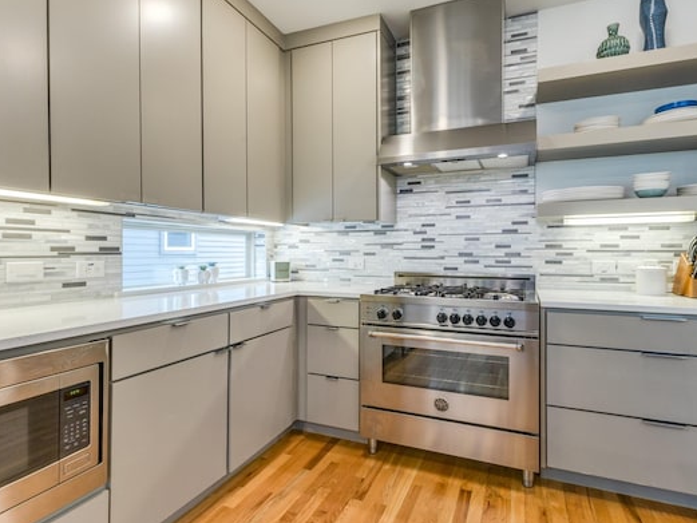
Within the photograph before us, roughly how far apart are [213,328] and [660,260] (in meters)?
2.49

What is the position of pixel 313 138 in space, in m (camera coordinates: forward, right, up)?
(2.71, -0.24, 0.88)

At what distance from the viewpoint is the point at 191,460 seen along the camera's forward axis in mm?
1698

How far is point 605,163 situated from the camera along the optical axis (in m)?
2.21

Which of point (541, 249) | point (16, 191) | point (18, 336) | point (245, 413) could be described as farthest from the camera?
point (541, 249)

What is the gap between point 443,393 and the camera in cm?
203

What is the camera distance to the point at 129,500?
4.76ft

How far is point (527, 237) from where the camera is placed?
7.94ft

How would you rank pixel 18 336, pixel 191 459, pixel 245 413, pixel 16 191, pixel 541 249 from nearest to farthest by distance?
pixel 18 336, pixel 16 191, pixel 191 459, pixel 245 413, pixel 541 249

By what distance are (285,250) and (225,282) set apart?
1.99 feet

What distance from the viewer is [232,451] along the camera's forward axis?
193cm

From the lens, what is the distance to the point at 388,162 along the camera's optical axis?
7.97 feet

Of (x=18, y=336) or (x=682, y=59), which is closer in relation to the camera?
(x=18, y=336)

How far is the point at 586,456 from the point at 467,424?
1.87 feet

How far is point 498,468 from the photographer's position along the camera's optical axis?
2.04m

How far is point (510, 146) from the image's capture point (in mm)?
2085

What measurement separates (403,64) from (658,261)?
2142mm

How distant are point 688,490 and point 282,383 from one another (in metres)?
2.05

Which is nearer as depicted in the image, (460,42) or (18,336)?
(18,336)

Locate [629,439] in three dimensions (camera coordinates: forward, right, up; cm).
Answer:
(170, 132, -83)

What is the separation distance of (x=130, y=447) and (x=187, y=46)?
1.88 m

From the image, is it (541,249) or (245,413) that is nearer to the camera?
(245,413)

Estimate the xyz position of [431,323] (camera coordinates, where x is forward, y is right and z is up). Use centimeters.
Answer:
(204, 46, -33)
